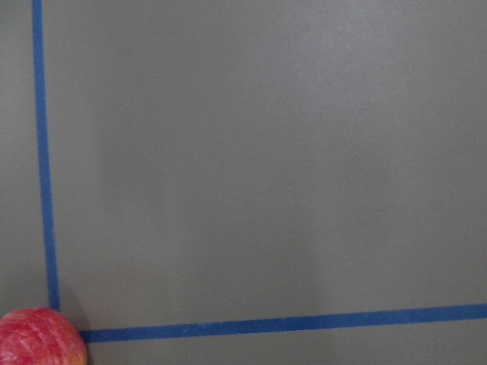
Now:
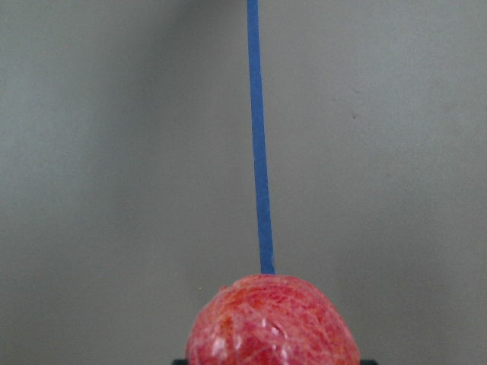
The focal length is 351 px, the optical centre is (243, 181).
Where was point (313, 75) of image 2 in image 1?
[88, 63]
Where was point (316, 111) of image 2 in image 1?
[89, 99]
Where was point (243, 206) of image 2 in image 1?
[29, 189]
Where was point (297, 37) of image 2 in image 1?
[76, 23]
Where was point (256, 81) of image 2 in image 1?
[40, 69]
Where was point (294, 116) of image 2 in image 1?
[71, 104]
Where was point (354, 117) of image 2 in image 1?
[120, 105]
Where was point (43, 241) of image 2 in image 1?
out of view
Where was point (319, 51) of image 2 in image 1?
[94, 38]
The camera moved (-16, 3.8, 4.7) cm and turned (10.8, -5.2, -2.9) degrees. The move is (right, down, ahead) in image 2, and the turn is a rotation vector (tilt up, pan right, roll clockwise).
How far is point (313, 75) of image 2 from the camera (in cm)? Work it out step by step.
Same point in image 1: (88, 63)
Lens distortion: small
Corrected for the turn = (88, 63) rotated by (-10.8, 5.2, 2.9) degrees = (135, 129)
Parallax in x = 135 - 313 = -178 px
Pixels from centre = 135 - 243 = -108 px
Depth = (focal length * move right - pixels from centre * move ahead) / parallax = (351 * (-16) - (-108) * 4.7) / (-178) = (-5616 - (-507.6)) / (-178) = -5108.4 / (-178) = 28.7 cm
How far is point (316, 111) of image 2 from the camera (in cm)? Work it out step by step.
Same point in image 1: (89, 99)
Lens distortion: small
Corrected for the turn = (89, 99) rotated by (-10.8, 5.2, 2.9) degrees = (132, 162)
Parallax in x = 132 - 316 = -184 px
Pixels from centre = 132 - 243 = -111 px
Depth = (focal length * move right - pixels from centre * move ahead) / parallax = (351 * (-16) - (-111) * 4.7) / (-184) = (-5616 - (-521.7)) / (-184) = -5094.3 / (-184) = 27.7 cm
